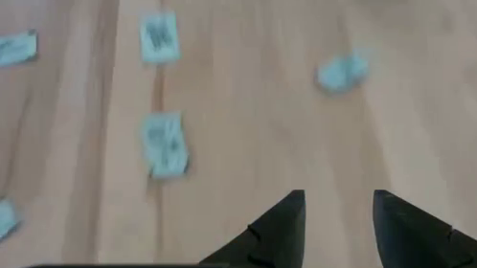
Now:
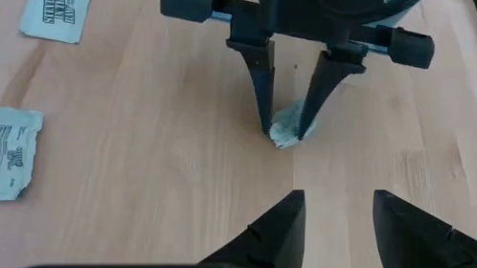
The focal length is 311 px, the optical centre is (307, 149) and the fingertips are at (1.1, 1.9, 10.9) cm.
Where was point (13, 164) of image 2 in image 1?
[174, 149]
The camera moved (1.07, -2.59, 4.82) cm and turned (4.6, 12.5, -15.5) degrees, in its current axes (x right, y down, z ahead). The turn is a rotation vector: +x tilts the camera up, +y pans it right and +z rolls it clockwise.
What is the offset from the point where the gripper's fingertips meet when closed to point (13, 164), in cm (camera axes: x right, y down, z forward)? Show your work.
In image 1: (174, 149)
Lens distortion: small
With the camera's turn undone = (174, 149) rotated by (-4.6, -12.5, 15.5) degrees = (87, 125)
Shift in x = 87 - 13 = 74 px
Pixels from centre = 87 - 307 = -220 px
Depth = (focal length × move right - pixels from centre × move ahead) / shift = (311 × 1.07 - (-220) × 4.82) / 74 = (332.77 - (-1060.4)) / 74 = 1393.17 / 74 = 18.8 cm
Right of the camera ≈ -18.0 cm
Down from the camera ≈ 0.9 cm
From the fingertips = (right, down, depth) - fingertips = (-18.0, 0.9, 18.8) - (1.1, 1.9, 10.9) = (-19.1, -1.0, 7.9) cm
Would the fingertips close on that exact spot? no
